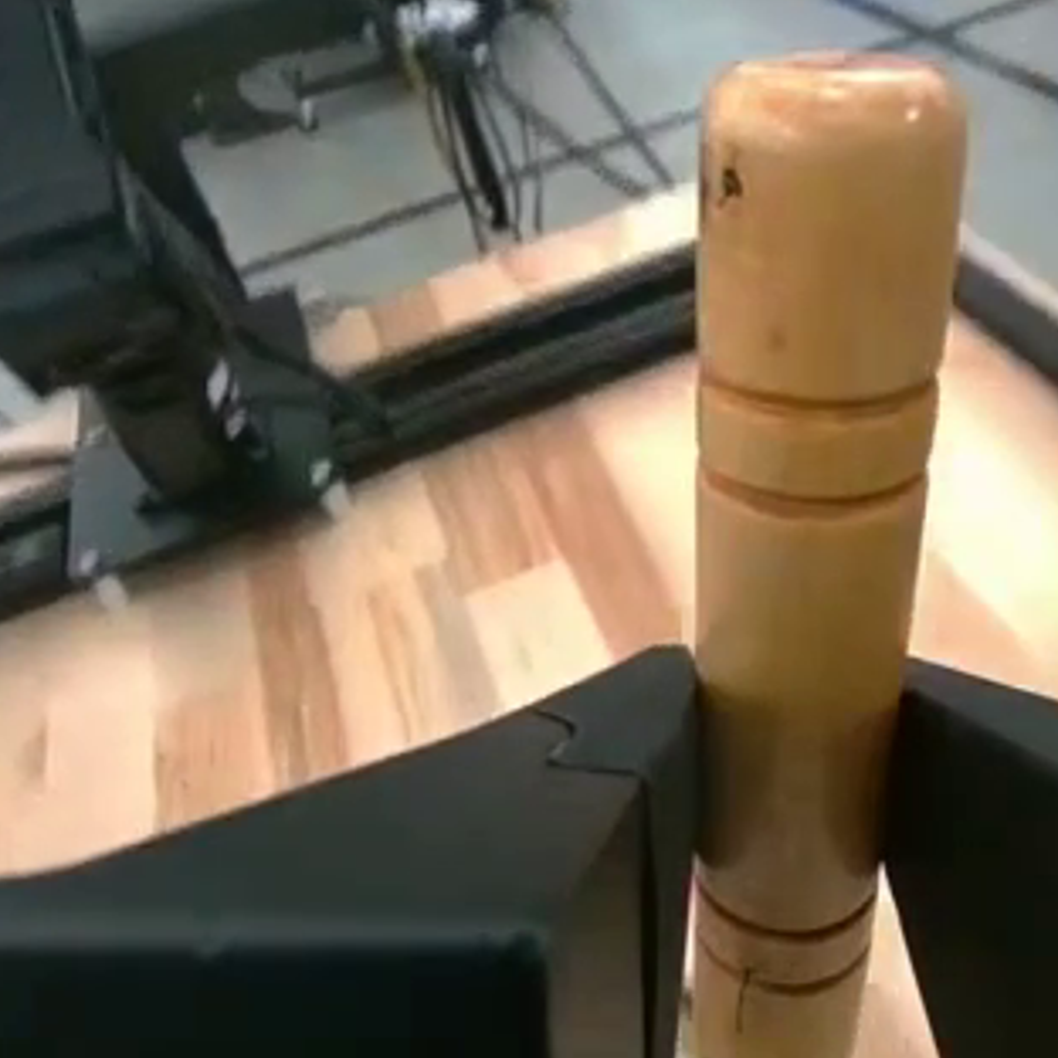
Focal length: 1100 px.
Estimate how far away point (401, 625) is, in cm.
45.3
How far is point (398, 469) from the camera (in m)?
0.531
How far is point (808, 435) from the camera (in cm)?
7.6
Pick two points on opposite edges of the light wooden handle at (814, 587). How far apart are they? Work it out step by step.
Actual size ≈ 1.7 cm
Opposite edges: (696, 584), (913, 590)
Size in pixels = √((913 - 696)² + (590 - 584)²) = 217 px
